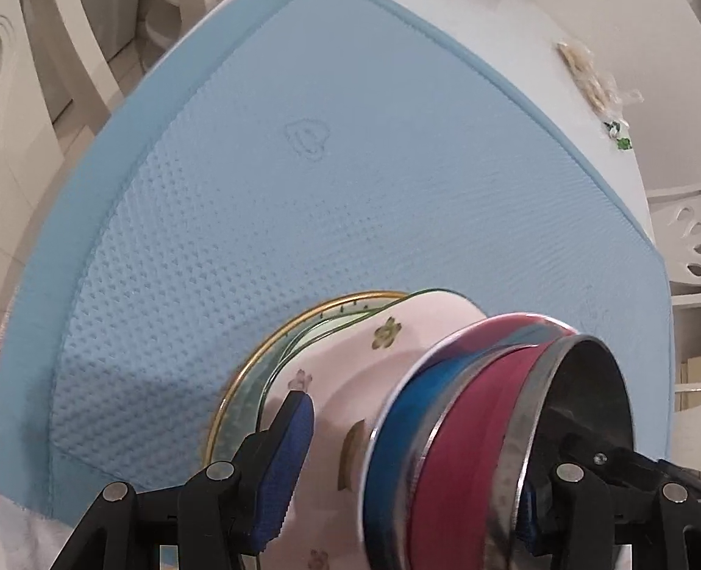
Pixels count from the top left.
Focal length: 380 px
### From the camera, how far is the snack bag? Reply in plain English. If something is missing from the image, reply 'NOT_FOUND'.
54.8 centimetres or so.

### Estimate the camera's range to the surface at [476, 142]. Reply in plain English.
I'd say 30.4 centimetres.

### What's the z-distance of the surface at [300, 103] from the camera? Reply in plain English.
Maybe 22.9 centimetres.

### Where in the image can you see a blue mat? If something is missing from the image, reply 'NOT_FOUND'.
[336, 170]

